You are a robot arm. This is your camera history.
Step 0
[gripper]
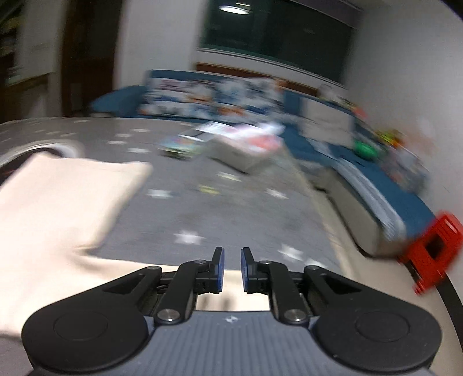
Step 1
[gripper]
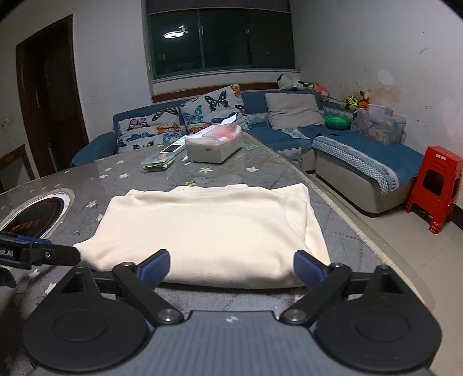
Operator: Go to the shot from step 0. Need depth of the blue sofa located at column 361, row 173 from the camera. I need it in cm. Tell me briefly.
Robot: Looks like 137.1 cm.
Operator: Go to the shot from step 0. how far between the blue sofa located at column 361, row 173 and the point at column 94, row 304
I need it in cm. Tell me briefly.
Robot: They're about 167.0 cm apart.
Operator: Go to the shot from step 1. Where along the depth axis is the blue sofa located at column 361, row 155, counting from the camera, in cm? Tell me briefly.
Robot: Its depth is about 123.0 cm.
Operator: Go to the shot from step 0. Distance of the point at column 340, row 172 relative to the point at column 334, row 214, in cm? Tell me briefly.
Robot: Estimated: 32.4 cm.
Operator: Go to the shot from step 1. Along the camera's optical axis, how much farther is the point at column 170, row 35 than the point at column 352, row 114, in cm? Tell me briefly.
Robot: The point at column 170, row 35 is 38.1 cm farther back.
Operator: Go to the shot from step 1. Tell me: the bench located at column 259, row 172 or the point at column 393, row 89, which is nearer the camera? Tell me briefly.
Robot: Looks like the bench located at column 259, row 172.
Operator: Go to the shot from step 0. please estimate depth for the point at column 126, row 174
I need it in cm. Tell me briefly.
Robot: It's 30.7 cm away.
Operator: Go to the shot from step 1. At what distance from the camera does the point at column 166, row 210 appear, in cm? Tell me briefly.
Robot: Estimated at 26.6 cm.
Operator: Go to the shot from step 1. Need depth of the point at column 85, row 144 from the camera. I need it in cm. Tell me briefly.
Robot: Estimated at 189.4 cm.
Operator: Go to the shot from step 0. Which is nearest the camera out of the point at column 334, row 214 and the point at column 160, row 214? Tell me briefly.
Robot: The closer one is the point at column 160, row 214.
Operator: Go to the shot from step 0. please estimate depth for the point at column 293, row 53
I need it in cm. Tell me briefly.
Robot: Maybe 230.4 cm.
